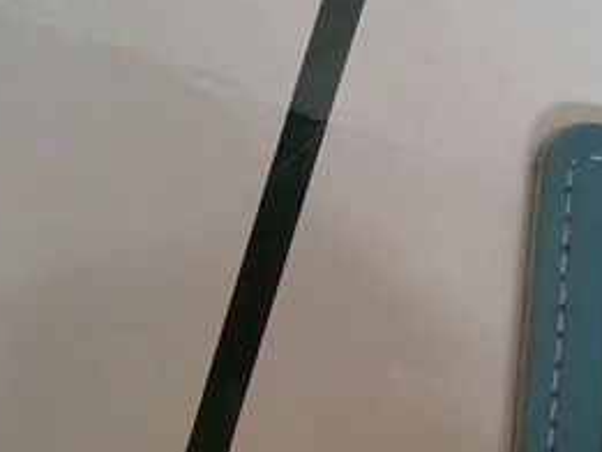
The depth of the point at (388, 234) is 3.6 in.
In this image, the depth of the teal-blue folding wallet at pixel (570, 413) is roughly 3.5 in.
The distance from the camera to the point at (497, 254) comes out to 3.6 in.
The point at (51, 360) has a depth from the camera of 3.4 in.
From the lens, the point at (123, 393) is about 3.4 in away.
distance from the point at (497, 254) to the teal-blue folding wallet at pixel (570, 413) is roughly 0.7 in
Going straight from the point at (296, 439) to the point at (388, 234) covers 0.9 in.
From where the picture was taken, the point at (589, 151) is about 3.6 in away.
